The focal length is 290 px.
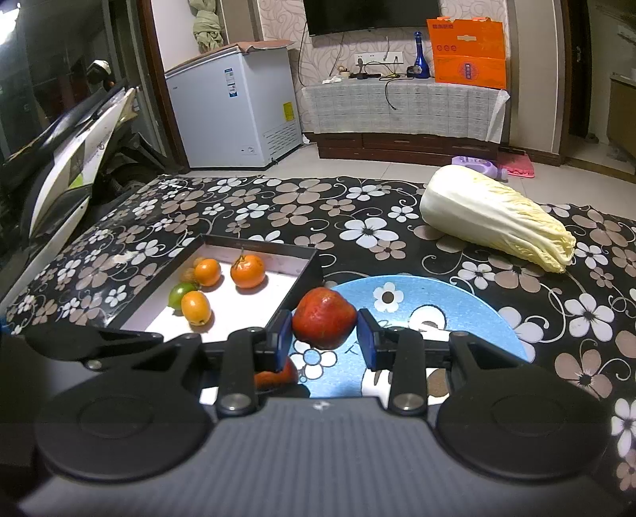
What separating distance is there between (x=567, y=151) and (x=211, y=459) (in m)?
2.424

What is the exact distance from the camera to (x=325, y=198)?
0.485m

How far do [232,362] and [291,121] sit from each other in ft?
7.424

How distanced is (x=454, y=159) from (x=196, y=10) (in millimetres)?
2425

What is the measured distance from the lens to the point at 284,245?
315 millimetres

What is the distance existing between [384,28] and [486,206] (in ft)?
6.316

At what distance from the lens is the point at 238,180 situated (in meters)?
0.616

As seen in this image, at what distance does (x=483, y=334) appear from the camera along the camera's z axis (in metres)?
0.209

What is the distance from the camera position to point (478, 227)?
0.989 ft

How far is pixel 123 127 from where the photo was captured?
1.043 m

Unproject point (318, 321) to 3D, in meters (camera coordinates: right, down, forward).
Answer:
(-0.002, 0.035, 0.133)

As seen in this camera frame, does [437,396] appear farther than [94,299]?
No

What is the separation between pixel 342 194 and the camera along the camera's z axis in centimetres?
49.1

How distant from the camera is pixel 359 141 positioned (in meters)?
1.771

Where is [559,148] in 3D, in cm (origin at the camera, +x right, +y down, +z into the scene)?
(162.9, -66.1, 146.3)

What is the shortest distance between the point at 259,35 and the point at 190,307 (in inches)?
95.34

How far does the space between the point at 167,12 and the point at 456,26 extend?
213.1cm

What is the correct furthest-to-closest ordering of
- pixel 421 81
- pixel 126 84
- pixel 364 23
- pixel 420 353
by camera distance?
pixel 364 23
pixel 421 81
pixel 126 84
pixel 420 353

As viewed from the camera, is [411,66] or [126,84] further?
[411,66]

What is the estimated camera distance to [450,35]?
113.8 centimetres

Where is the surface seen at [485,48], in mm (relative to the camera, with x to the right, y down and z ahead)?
(823, -995, 1085)

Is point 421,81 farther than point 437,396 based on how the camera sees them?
Yes

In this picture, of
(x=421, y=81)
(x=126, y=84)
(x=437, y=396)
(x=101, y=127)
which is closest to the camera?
(x=437, y=396)
